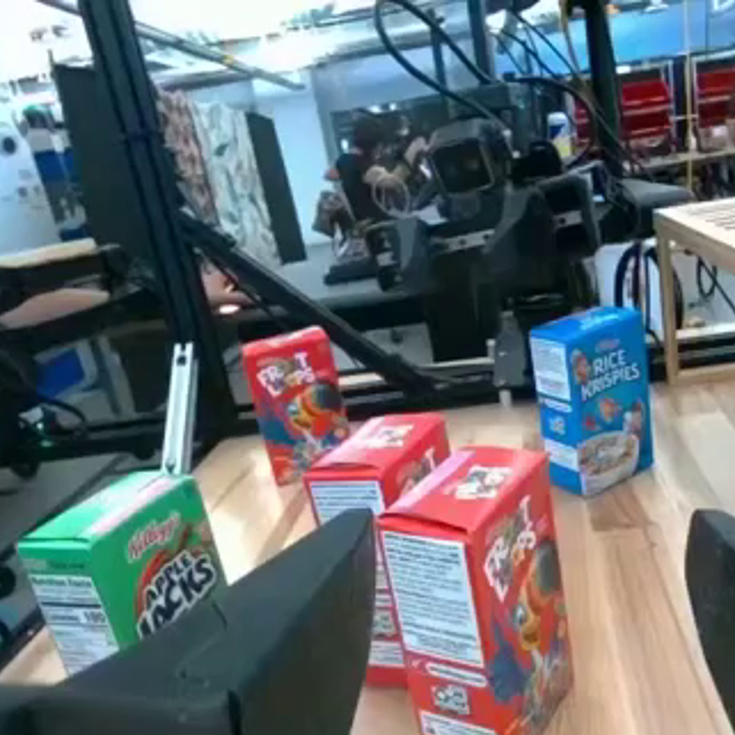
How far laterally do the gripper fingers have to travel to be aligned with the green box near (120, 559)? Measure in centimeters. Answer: Estimate: 16.4 centimeters left.
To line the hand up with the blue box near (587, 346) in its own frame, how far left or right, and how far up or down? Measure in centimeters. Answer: Aligning the claw with the blue box near (587, 346) in the tool frame takes 7.4 centimeters right and 7.9 centimeters down.
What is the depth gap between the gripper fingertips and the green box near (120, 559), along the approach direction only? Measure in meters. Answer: Approx. 0.187 meters.
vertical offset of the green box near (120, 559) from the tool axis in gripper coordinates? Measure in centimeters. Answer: The TCP, moving up or down in the end effector's frame to center on the green box near (120, 559), needs to go 11.8 centimeters down.
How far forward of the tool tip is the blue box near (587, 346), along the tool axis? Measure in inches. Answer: Estimated 15.9 inches.
